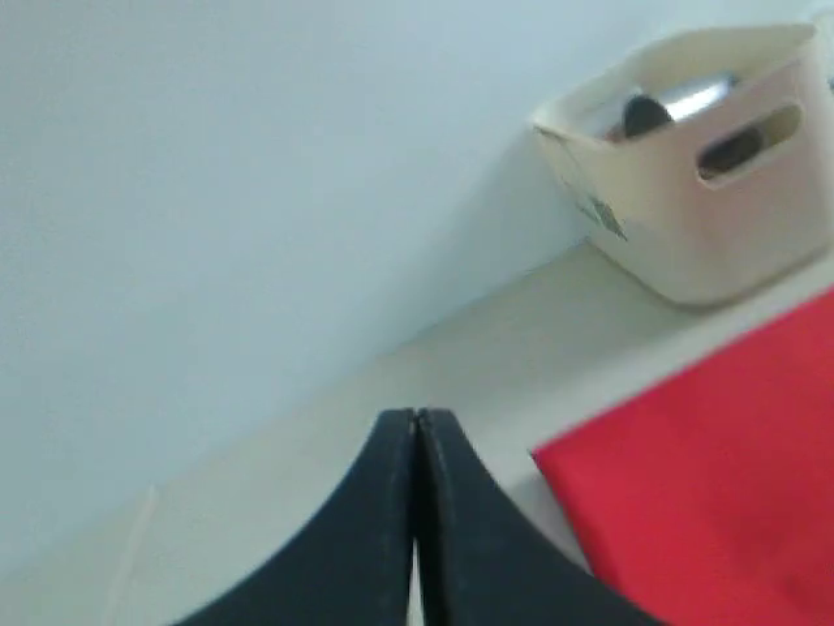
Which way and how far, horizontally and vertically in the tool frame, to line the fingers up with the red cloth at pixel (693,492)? Right: 151mm, down: 158mm
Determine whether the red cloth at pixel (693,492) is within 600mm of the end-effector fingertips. Yes
